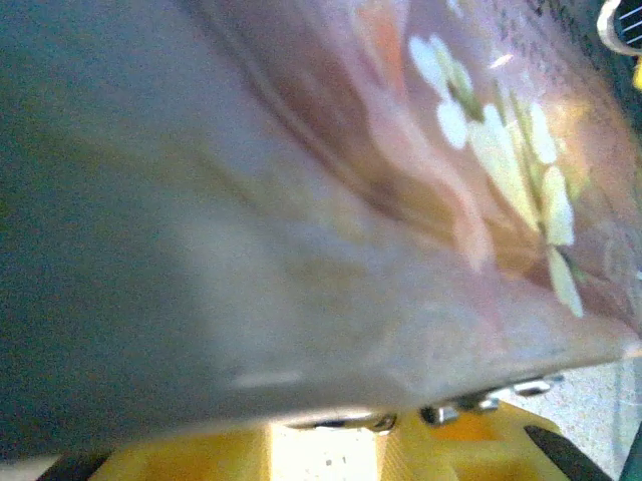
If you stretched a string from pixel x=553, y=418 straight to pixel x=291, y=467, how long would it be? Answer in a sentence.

Pixel x=553, y=418 and pixel x=291, y=467 sit about 19.8 centimeters from each other.

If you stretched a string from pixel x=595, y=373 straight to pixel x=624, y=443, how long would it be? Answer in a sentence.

Pixel x=595, y=373 and pixel x=624, y=443 sit about 6.8 centimeters from each other.

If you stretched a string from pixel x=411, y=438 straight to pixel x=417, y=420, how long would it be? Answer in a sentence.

Pixel x=411, y=438 and pixel x=417, y=420 sit about 0.6 centimeters from each other.

